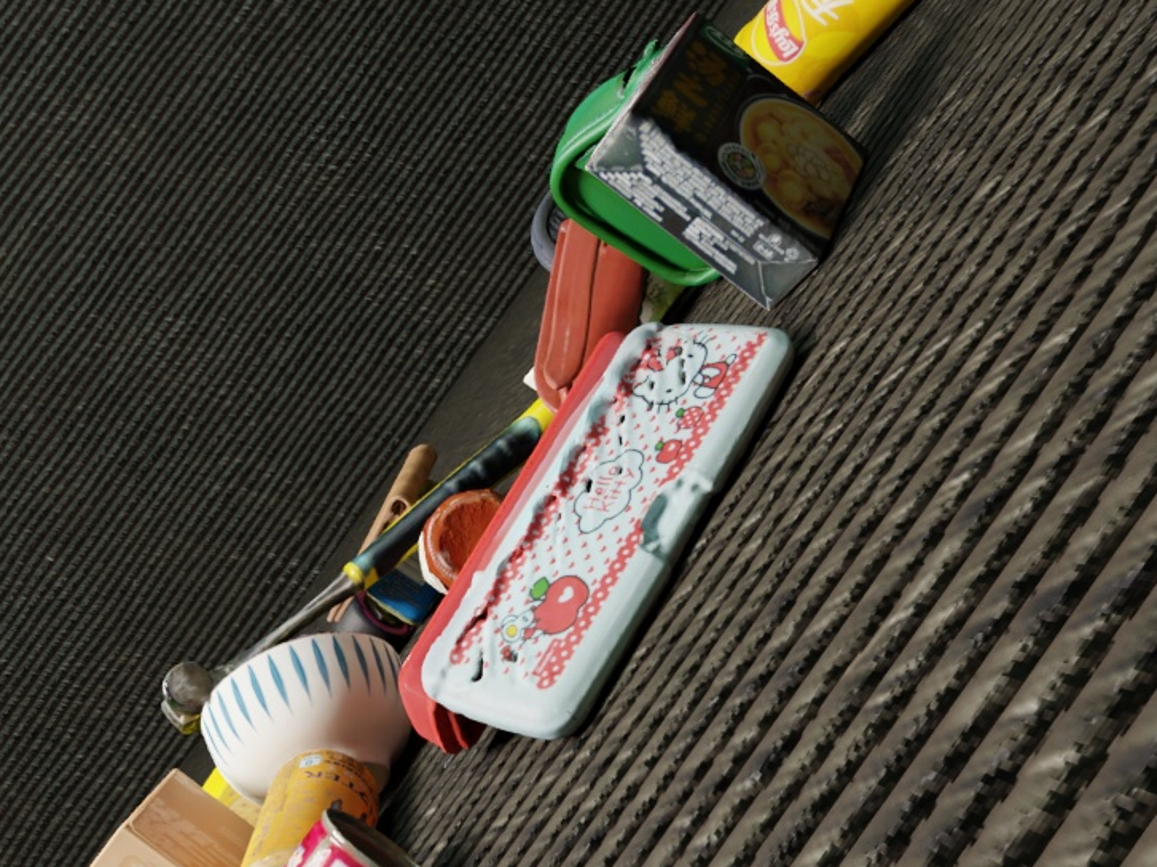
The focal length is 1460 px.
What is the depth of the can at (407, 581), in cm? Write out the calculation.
Opposite edges: (416, 547), (363, 605)
True span ~ 5.9 cm
Apparent span = sqrt((416 - 363)**2 + (605 - 547)**2) = 79 px
Depth = focal length * true span / apparent span = 1460 * 5.9 / 79 = 109.0 cm
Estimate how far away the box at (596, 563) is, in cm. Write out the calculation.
Opposite edges: (721, 324), (457, 750)
True span ~ 21.1 cm
Apparent span = sqrt((721 - 457)**2 + (750 - 324)**2) = 501 px
Depth = focal length * true span / apparent span = 1460 * 21.1 / 501 = 61.5 cm
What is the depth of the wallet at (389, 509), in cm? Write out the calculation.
Opposite edges: (428, 445), (334, 623)
True span ~ 14.4 cm
Apparent span = sqrt((428 - 334)**2 + (623 - 445)**2) = 201 px
Depth = focal length * true span / apparent span = 1460 * 14.4 / 201 = 104.6 cm
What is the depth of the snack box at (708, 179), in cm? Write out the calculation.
Opposite edges: (634, 87), (832, 241)
True span ~ 12.2 cm
Apparent span = sqrt((832 - 634)**2 + (241 - 87)**2) = 251 px
Depth = focal length * true span / apparent span = 1460 * 12.2 / 251 = 71.0 cm
